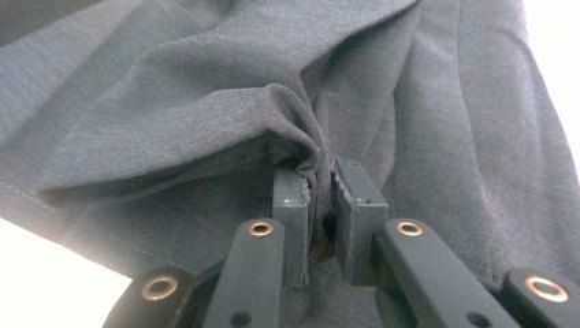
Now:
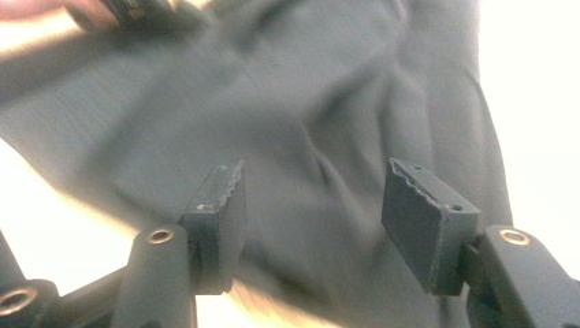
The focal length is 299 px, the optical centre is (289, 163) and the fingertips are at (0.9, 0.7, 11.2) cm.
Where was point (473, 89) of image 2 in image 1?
[523, 57]
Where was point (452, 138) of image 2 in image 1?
[493, 116]
